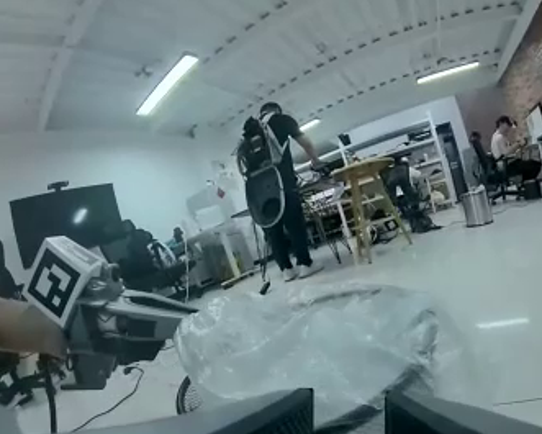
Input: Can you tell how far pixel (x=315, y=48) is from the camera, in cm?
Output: 349.1 centimeters
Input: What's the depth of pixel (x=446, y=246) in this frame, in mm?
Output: 1343 millimeters
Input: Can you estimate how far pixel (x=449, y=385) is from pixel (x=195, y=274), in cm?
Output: 411.3 centimeters
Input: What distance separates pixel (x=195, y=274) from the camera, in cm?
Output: 406.4 centimeters
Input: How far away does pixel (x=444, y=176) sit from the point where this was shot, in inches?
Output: 162.8 inches
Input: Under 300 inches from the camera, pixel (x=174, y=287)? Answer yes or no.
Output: yes
